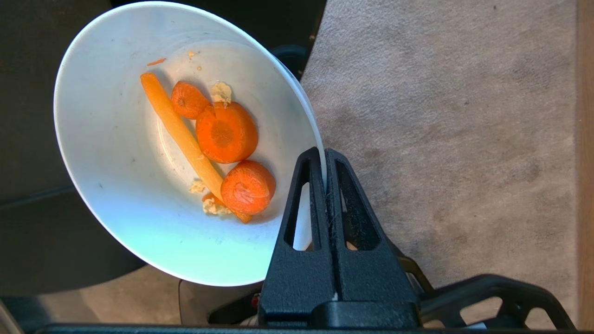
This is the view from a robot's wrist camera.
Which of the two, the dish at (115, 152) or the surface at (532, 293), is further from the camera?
It's the surface at (532, 293).
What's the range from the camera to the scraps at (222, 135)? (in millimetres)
Roughly 146 millimetres from the viewpoint.
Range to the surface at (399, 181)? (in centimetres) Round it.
Its depth is about 75 centimetres.
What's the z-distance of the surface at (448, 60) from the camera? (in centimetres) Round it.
The camera is 64 centimetres from the surface at (448, 60).
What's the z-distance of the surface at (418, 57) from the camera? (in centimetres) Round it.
Its depth is about 64 centimetres.
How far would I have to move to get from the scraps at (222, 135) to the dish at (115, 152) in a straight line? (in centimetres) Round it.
The distance is about 6 centimetres.
